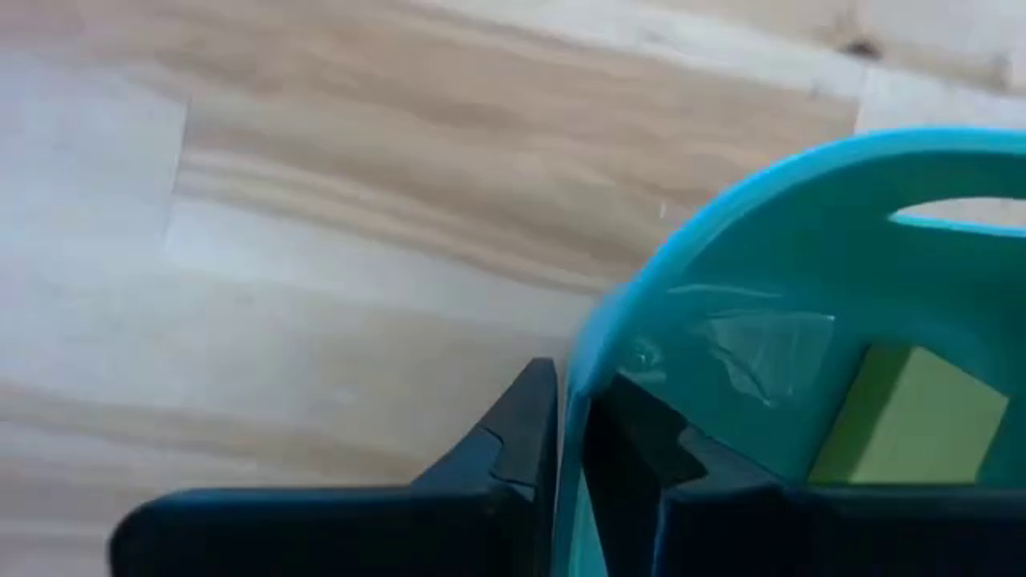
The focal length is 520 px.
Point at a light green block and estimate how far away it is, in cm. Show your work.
Location: (920, 415)
Edge pixels: (846, 405), (978, 466)
Size in pixels = sqrt((978 - 846)^2 + (466 - 405)^2) = 145 px
Physical size ≈ 3.6 cm
Depth = focal length * physical size / size in pixels = 520 * 3.6 / 145 = 12.9 cm
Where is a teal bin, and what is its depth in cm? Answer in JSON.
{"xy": [799, 274], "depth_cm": 12.1}
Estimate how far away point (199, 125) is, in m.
0.126
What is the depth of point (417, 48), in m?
0.130
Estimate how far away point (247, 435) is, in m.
0.128
